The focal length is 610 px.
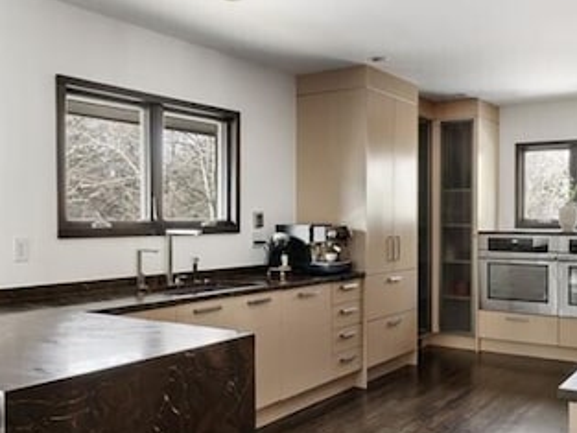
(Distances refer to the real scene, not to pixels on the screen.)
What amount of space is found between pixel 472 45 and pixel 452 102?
1.97 metres

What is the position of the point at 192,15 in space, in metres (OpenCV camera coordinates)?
(-0.52, -1.11, 3.45)

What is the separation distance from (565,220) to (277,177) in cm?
279

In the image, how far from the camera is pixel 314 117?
4.76 metres

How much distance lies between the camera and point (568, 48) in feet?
13.1

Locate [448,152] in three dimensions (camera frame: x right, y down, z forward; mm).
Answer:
(1588, -633, 5959)

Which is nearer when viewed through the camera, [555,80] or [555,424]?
[555,424]

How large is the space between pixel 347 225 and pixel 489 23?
5.78ft

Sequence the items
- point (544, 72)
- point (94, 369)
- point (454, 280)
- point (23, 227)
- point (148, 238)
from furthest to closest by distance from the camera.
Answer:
point (454, 280) → point (544, 72) → point (148, 238) → point (23, 227) → point (94, 369)

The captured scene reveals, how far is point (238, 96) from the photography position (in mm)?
4344

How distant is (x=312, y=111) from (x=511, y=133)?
2.44 m

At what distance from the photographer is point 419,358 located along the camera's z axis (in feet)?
17.8

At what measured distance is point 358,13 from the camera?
3.36 meters

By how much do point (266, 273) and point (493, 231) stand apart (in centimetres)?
251

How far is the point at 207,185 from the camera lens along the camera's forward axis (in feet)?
13.8

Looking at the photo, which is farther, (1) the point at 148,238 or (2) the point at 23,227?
(1) the point at 148,238

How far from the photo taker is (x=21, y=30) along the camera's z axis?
3.10 m

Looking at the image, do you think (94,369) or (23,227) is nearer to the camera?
(94,369)

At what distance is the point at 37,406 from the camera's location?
1.45 meters

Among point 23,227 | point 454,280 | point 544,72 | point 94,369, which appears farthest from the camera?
point 454,280

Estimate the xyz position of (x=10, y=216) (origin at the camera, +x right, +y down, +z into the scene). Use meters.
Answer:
(-1.34, 0.00, 3.03)

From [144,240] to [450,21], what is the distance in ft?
7.17

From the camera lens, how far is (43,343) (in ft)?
6.33
